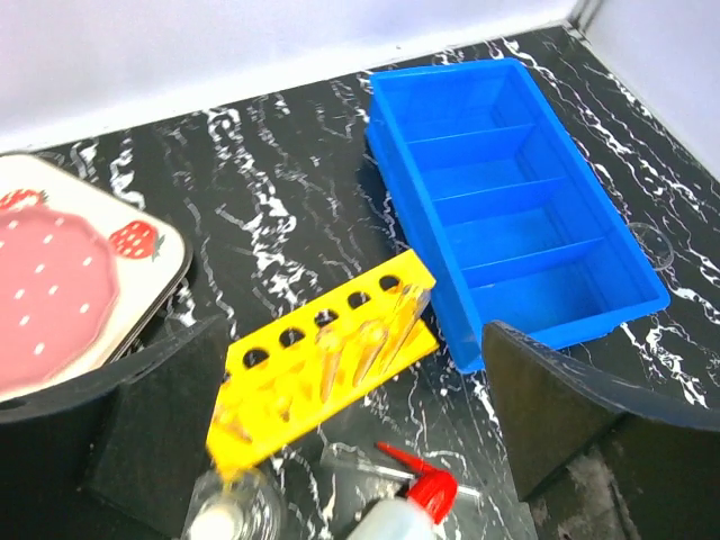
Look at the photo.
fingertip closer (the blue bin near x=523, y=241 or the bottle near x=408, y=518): the bottle
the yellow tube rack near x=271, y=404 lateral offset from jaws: 7.4 cm to the left
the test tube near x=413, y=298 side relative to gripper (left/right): right
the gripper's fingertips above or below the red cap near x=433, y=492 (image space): above
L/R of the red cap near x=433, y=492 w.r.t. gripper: right
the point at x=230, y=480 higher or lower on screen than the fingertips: lower
